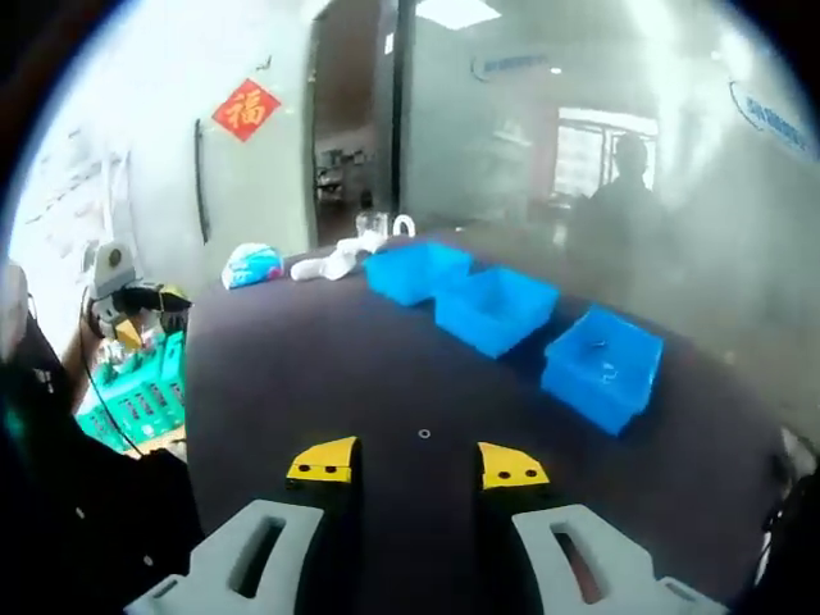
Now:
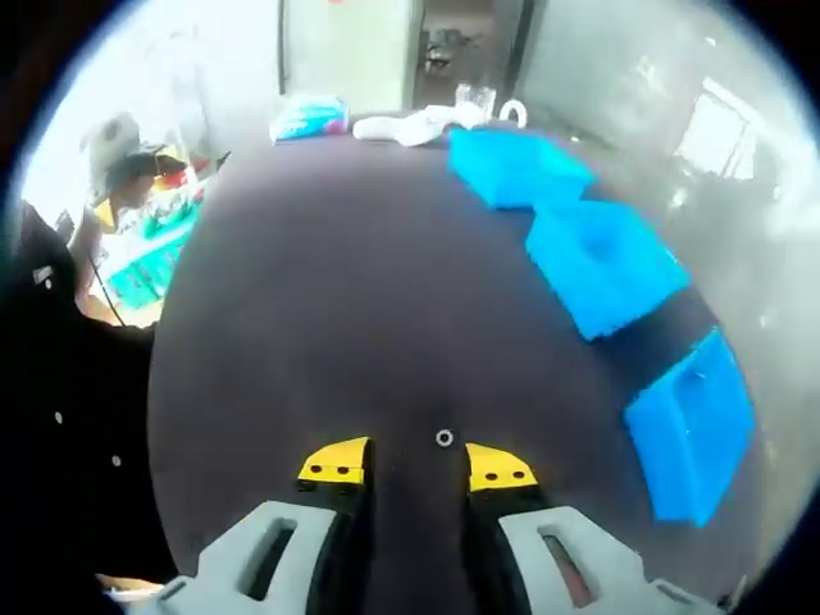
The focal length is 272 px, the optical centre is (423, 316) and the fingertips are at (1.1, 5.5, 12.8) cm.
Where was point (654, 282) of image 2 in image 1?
[533, 307]
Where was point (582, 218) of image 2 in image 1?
[469, 289]
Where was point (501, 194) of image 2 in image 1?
[410, 295]
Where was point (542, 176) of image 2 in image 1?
[436, 269]
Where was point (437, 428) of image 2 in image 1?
[417, 429]
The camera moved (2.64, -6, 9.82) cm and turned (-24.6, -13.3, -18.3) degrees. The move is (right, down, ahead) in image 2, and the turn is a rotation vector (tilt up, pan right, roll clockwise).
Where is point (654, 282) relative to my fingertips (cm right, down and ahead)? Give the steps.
Match in image 1: (533, 307)
Lens distortion: too large to triangulate
Depth ≈ 20.9 cm
Right of the camera ≈ 24.3 cm
Down from the camera ≈ -3.6 cm
From the fingertips = (right, down, depth) - fingertips = (24.3, -3.6, 20.9) - (1.1, 5.5, 12.8) = (23.2, -9.1, 8.1) cm
Between the fingers? no
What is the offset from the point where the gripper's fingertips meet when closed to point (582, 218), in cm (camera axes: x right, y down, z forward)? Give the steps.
Match in image 1: (469, 289)
Lens distortion: too large to triangulate
Depth ≈ 22.3 cm
Right of the camera ≈ 15.7 cm
Down from the camera ≈ -9.7 cm
From the fingertips = (right, down, depth) - fingertips = (15.7, -9.7, 22.3) - (1.1, 5.5, 12.8) = (14.6, -15.2, 9.5) cm
Between the fingers? no
